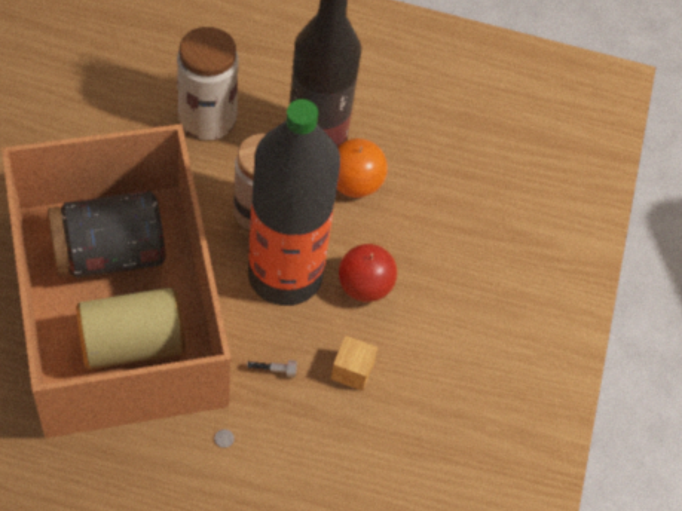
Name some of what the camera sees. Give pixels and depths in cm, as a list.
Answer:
- jar (207, 82): 150.3 cm
- bottle (291, 207): 131.6 cm
- block (354, 363): 142.3 cm

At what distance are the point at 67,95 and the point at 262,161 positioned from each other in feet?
1.402

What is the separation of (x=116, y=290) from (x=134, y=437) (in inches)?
7.18

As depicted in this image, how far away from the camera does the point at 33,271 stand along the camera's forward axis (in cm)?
148.6

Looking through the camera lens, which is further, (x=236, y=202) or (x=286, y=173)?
(x=236, y=202)

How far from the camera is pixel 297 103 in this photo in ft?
4.125

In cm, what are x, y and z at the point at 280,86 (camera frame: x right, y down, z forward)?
(-7.8, -21.5, 165.8)

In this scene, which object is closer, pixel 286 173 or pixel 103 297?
pixel 286 173

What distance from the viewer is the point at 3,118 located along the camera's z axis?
5.234ft

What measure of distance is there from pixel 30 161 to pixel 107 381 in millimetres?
299

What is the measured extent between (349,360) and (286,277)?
116mm

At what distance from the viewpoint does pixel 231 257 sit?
4.995 ft

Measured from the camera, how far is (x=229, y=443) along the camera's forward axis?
140.1cm

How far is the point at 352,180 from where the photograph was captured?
1.534m

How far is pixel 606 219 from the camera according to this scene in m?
1.599

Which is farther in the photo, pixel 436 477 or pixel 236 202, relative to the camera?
pixel 236 202

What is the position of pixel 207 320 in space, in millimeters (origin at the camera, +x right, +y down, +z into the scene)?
(-151, 73, 1463)

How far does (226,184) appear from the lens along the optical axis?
157.4cm
